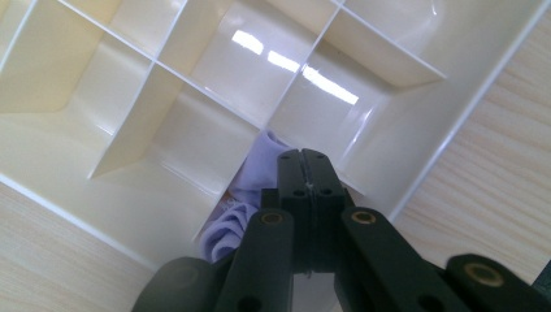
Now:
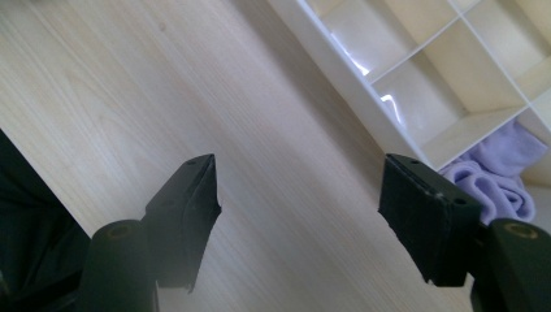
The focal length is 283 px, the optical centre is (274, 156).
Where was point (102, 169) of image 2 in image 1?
out of view
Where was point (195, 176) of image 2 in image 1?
on the gripper
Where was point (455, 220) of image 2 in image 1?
on the gripper
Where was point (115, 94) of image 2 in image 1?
out of view
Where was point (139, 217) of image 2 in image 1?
out of view
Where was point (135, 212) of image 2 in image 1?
out of view
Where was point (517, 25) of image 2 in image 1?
[273, 24]
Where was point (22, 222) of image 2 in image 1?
out of view
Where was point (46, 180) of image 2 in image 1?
out of view
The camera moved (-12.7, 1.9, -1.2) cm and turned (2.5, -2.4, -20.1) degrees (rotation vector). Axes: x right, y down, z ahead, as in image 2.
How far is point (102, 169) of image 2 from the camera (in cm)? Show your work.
In image 1: out of view, so can't triangulate
Depth ≈ 21.7 cm
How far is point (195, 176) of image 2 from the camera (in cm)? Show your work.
In image 1: it moves with the camera, so can't triangulate
Depth ≈ 8.5 cm
